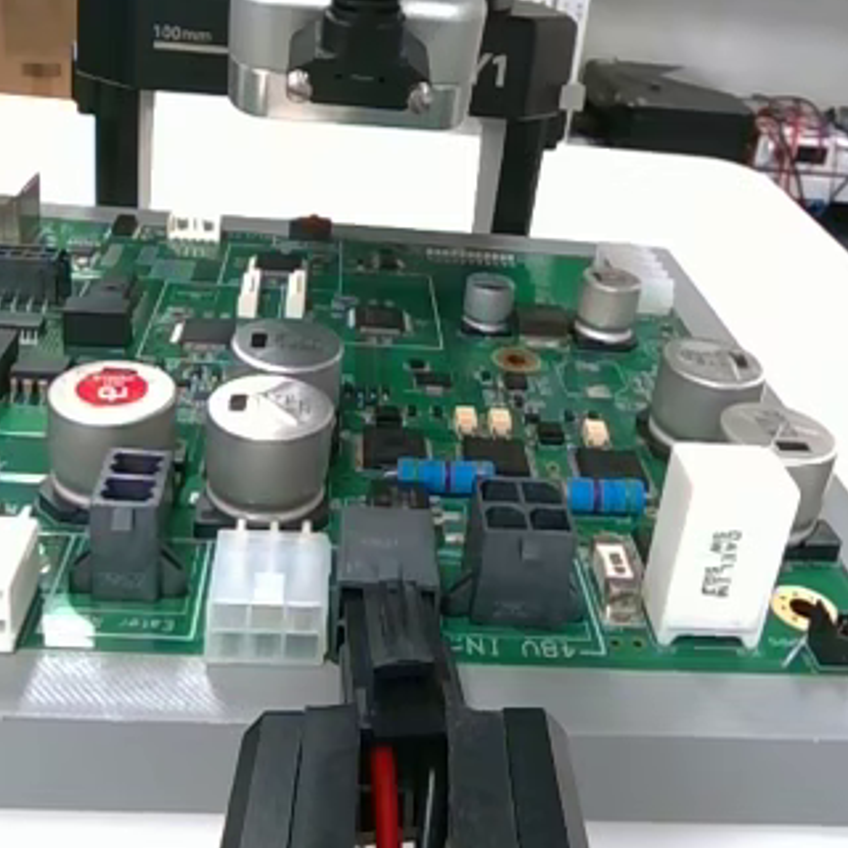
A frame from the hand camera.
Prompt: Please tell me the depth of the white connector near x=274, y=597 as seen from the camera.
[A] 12.7 centimeters
[B] 21.7 centimeters
[C] 7.5 centimeters
Response: [A] 12.7 centimeters

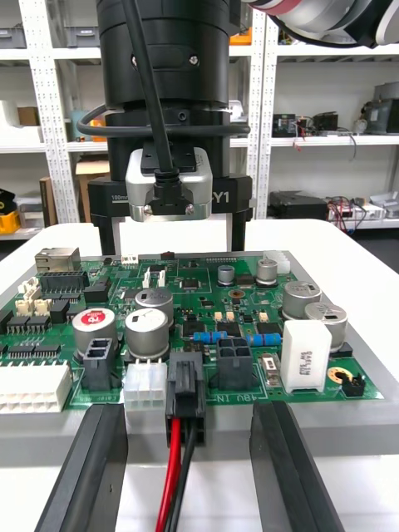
Prompt: Please tell me the depth of the white block near x=304, y=353 as seen from the camera.
[A] 18.1 centimeters
[B] 11.7 centimeters
[C] 43.8 centimeters
[D] 28.2 centimeters
Response: [B] 11.7 centimeters

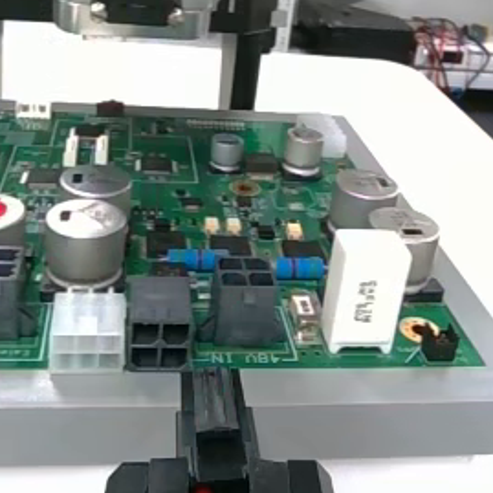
Prompt: Please tell me the depth of the black sockets near x=162, y=336 as seen from the camera.
[A] 6.9 centimeters
[B] 14.5 centimeters
[C] 3.3 centimeters
Response: [B] 14.5 centimeters

